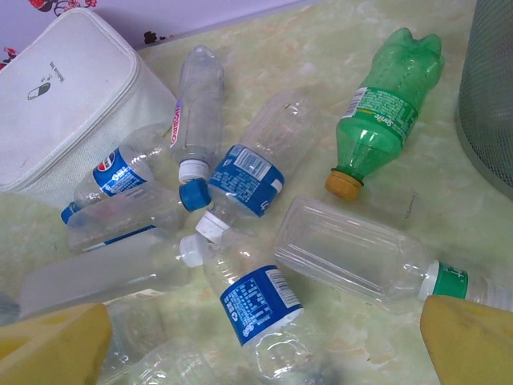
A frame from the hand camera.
Question: Photographed from the same distance, which would take up more pixels in the image, the green bottle at [377, 123] or the orange cap at [341, 184]?
Answer: the green bottle

Question: Would someone be mistaken to describe the orange cap at [341, 184] as bigger than the green bottle at [377, 123]?
Answer: yes

Question: A vertical line starts at the photo's centre and slides sideways. To reach a side edge without ever crossing the orange cap at [341, 184], which way should it slide, right or left?
Answer: left

Question: If the camera turned toward the green bottle at [377, 123] and badly overshot, from which edge of the view would the green bottle at [377, 123] leave, right or left?
Answer: left

